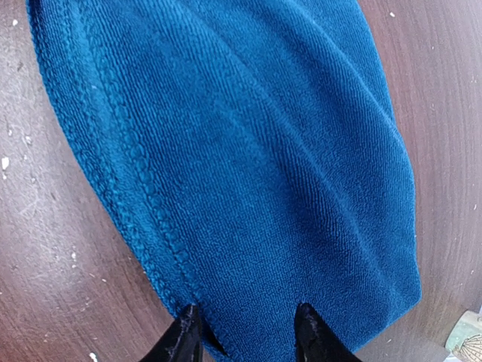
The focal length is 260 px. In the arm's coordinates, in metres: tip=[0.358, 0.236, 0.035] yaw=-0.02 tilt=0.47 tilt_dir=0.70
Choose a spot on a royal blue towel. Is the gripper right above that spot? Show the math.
Royal blue towel: at (228, 124)
Going straight down, the gripper lands at: (235, 296)
Offset right in the image ≈ -0.002 m
Offset up in the image ≈ 0.075 m
Image right, in the arm's axes = (cos(yaw), sin(yaw)) = (cos(-0.02), sin(-0.02)) = (1.000, -0.020)
Image up, in the arm's axes = (-sin(yaw), cos(yaw)) = (0.020, 1.000)
Move = offset right × image right + offset up × image up = -0.002 × (1.000, -0.020) + 0.075 × (0.020, 1.000) = (-0.001, 0.075) m
Target = tip + move = (0.358, 0.236) + (-0.001, 0.075) = (0.357, 0.311) m
Length of the move = √((-0.001)² + 0.075²) = 0.075 m
Lined up (within 0.02 m)? 0.075 ≥ 0.02, so no
